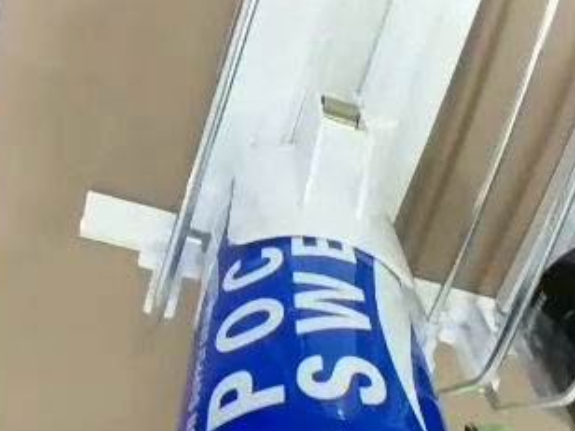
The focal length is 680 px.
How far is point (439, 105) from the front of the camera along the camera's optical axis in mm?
213

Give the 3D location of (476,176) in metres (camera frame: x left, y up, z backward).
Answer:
(-0.064, 0.013, -0.223)

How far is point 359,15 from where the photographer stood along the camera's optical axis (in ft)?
0.65

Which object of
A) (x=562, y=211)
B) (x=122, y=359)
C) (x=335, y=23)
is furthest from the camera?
(x=122, y=359)

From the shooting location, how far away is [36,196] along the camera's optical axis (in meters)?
0.23

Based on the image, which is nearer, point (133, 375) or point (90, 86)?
point (90, 86)

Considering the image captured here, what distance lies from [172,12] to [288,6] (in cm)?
3.6

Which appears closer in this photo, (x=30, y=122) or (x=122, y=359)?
(x=30, y=122)

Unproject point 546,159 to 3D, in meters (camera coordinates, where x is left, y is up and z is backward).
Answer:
(-0.088, 0.020, -0.220)

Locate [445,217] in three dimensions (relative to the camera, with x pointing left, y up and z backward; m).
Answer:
(-0.054, 0.000, -0.229)

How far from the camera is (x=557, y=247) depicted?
22.9 centimetres

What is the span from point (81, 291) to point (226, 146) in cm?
8.1

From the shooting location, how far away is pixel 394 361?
0.412 ft

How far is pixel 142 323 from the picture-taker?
0.25 meters

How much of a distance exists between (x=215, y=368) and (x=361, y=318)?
0.03 meters

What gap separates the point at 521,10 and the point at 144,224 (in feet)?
0.47

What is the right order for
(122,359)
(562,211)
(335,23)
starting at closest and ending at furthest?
1. (335,23)
2. (562,211)
3. (122,359)

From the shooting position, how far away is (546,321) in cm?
21.4

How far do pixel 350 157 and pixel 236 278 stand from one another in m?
0.05

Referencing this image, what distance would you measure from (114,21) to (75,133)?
40 mm

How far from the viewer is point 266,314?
0.436ft

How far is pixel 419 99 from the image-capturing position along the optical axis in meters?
0.21

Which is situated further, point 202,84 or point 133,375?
point 133,375
